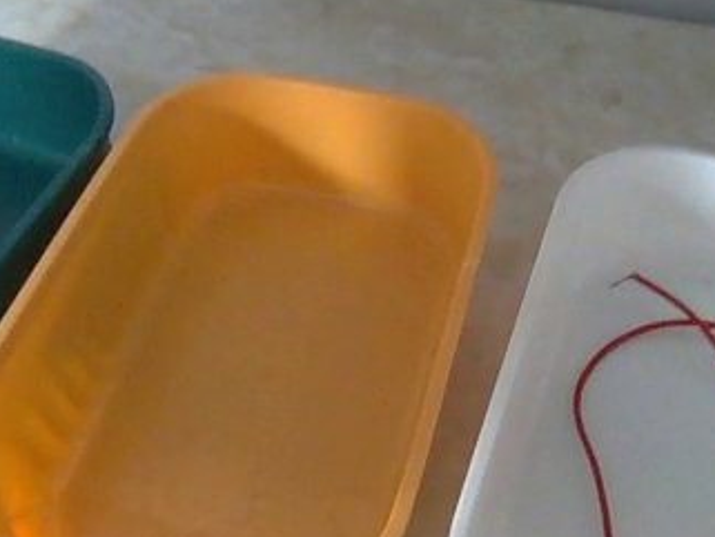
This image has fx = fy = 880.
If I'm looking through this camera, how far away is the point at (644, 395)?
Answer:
14.5 inches
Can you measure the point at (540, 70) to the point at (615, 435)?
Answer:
9.6 inches
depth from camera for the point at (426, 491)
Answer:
13.7 inches
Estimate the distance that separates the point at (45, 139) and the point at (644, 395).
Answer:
12.7 inches
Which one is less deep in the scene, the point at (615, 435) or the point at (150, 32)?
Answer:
the point at (615, 435)
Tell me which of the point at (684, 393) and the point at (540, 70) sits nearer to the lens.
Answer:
the point at (684, 393)
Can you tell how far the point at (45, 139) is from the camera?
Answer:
18.3 inches
